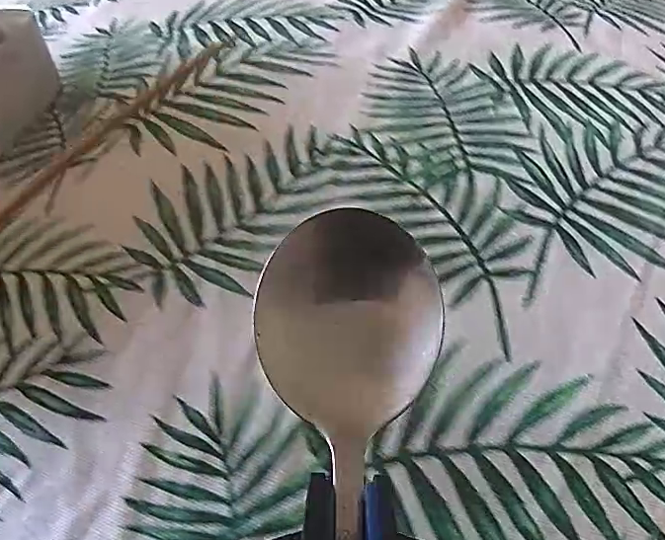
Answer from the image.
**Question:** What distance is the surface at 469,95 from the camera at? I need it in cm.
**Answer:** 28.2 cm

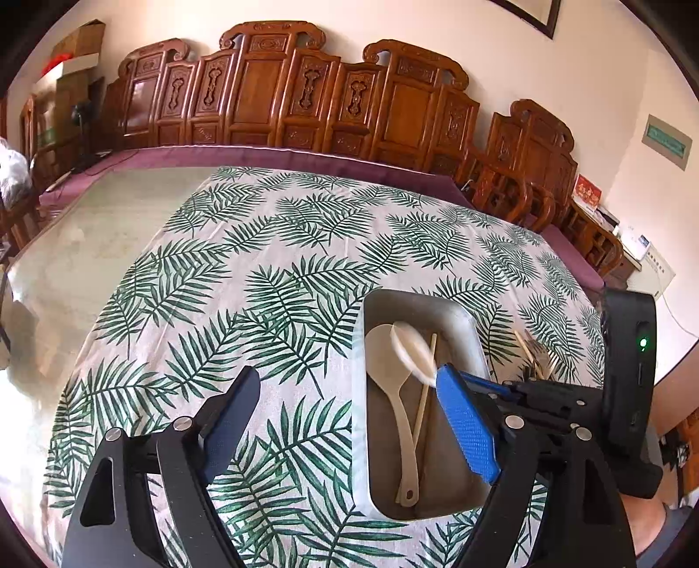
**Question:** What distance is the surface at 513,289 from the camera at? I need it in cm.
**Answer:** 42.1 cm

